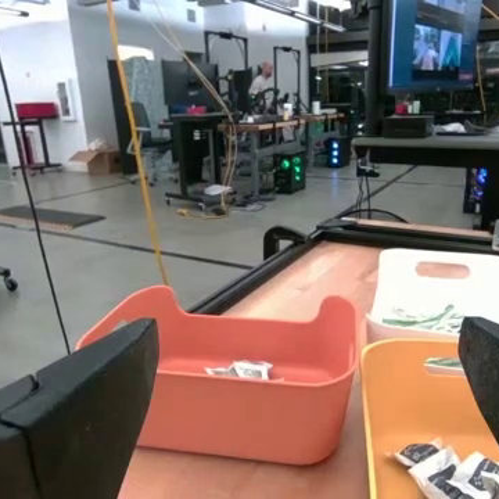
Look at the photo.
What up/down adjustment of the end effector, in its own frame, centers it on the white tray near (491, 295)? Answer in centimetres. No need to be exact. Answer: down: 13 centimetres
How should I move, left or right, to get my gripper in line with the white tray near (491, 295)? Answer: right
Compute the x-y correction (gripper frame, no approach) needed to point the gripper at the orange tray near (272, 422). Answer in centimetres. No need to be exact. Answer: left: 1 centimetre, down: 15 centimetres
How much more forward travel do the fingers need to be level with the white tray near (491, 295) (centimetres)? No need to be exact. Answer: 30 centimetres
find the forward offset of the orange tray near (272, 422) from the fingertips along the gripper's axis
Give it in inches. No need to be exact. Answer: 6 inches
